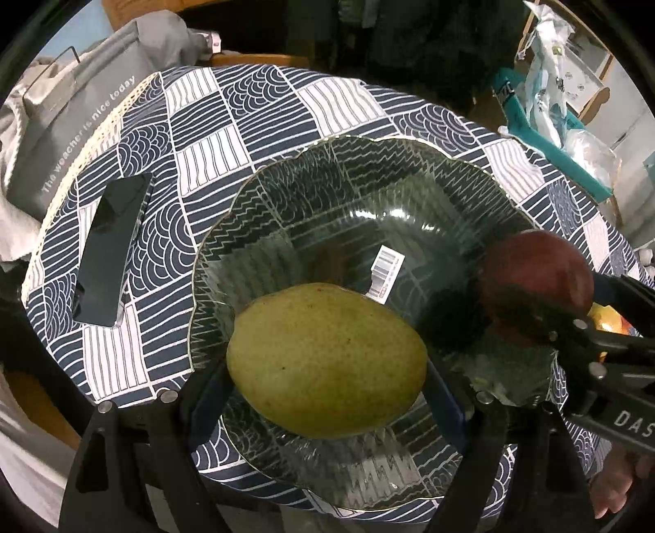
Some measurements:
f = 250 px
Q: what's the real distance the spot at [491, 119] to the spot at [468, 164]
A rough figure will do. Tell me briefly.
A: Around 402mm.
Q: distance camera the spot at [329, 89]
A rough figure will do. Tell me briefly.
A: 213mm or so.
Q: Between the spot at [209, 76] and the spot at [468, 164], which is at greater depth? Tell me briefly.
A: Looks like the spot at [209, 76].
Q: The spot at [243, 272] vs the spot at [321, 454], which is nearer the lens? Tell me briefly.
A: The spot at [321, 454], I think.
